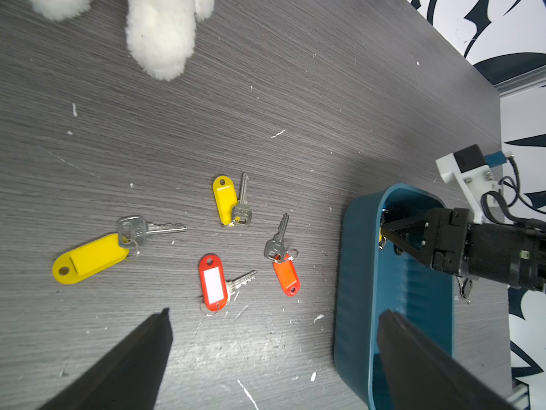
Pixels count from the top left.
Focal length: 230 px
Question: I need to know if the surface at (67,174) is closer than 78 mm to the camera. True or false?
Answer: false

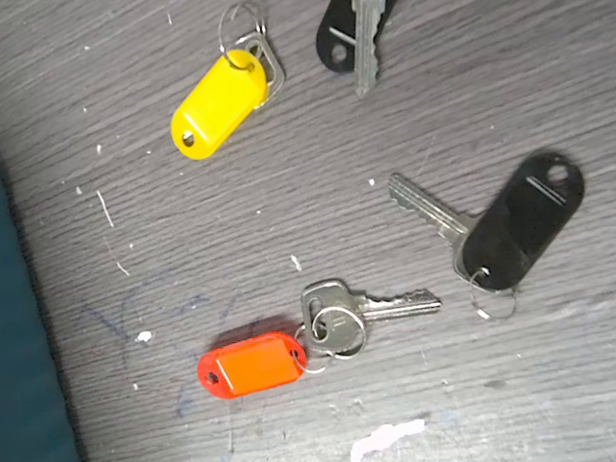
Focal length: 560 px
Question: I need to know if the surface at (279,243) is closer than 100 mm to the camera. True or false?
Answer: false

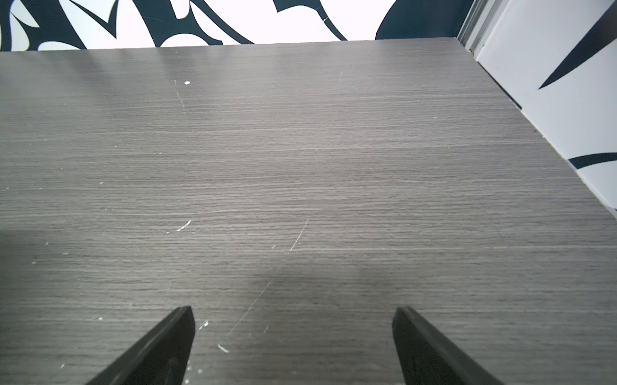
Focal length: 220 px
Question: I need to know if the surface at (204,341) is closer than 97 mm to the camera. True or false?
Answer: false

